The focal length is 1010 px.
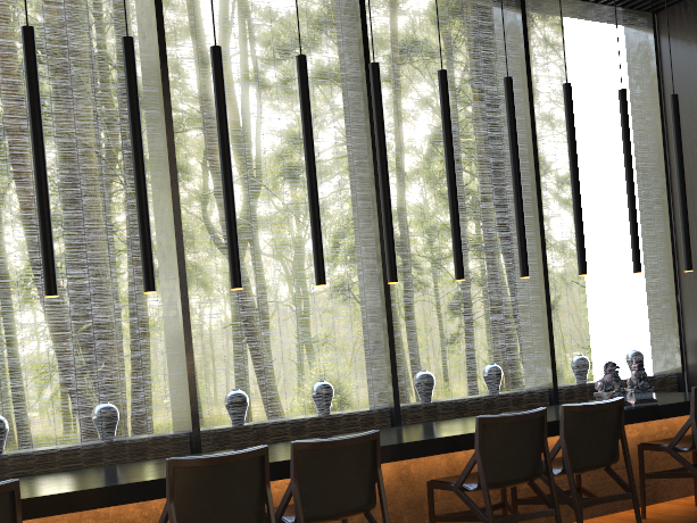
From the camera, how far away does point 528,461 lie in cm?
515

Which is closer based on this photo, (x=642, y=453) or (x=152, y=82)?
(x=642, y=453)

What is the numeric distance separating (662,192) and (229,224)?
15.8 feet

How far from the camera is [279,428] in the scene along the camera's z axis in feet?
21.9

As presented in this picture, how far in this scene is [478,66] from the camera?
80.9 feet

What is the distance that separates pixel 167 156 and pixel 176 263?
667mm

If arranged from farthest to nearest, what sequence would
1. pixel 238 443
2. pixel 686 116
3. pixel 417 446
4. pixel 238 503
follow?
1. pixel 686 116
2. pixel 238 443
3. pixel 417 446
4. pixel 238 503

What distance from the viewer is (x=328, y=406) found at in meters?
6.86

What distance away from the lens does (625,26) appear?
8762mm

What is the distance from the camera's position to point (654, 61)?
8832mm

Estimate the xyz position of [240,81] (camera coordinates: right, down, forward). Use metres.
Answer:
(-0.70, -1.17, 6.84)

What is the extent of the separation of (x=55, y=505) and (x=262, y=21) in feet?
12.5

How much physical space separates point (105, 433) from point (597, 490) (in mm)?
3122

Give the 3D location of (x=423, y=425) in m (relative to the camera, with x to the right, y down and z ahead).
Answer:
(0.48, 1.04, 6.31)

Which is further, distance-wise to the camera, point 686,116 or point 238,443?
point 686,116

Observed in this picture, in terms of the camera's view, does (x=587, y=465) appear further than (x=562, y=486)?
No

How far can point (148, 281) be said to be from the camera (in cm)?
505

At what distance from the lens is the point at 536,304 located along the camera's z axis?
7.97 metres

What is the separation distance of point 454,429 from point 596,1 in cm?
435

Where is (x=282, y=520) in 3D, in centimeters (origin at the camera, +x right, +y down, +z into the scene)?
(-30, 119, 457)

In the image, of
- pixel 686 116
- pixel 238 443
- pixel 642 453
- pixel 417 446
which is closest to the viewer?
pixel 417 446

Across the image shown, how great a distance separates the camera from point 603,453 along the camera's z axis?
5420 mm

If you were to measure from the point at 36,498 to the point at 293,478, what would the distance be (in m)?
1.09
